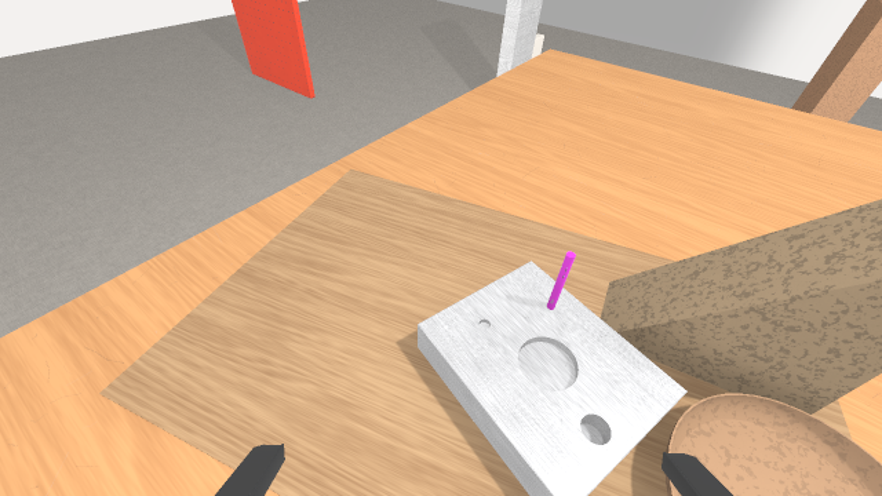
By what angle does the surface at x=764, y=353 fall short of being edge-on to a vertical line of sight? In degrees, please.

Approximately 0°.

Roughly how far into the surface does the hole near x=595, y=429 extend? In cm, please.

Approximately 1.3cm.

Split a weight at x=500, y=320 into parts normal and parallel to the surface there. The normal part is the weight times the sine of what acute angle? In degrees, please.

Approximately 90°.

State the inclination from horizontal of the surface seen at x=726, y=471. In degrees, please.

Approximately 0°.

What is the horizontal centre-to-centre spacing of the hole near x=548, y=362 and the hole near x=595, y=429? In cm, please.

Approximately 4.2cm.

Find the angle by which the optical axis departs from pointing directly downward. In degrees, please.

Approximately 46°.

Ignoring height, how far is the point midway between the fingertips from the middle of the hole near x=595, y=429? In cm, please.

Approximately 8.8cm.

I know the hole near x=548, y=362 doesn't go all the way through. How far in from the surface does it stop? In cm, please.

Approximately 0.6cm.

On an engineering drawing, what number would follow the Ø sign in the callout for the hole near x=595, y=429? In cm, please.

Approximately 1.6cm.

